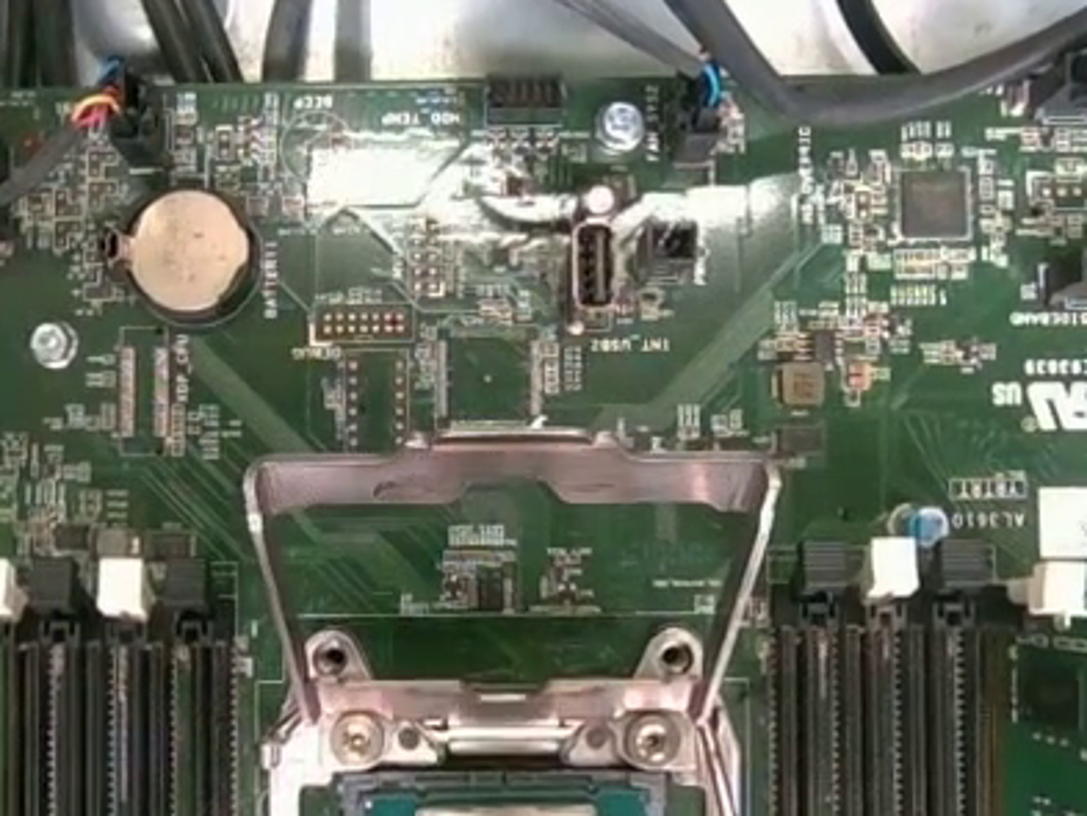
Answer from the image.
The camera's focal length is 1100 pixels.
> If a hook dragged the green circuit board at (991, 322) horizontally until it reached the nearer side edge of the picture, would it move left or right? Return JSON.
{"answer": "right"}
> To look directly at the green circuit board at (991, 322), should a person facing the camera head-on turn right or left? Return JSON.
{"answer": "left"}
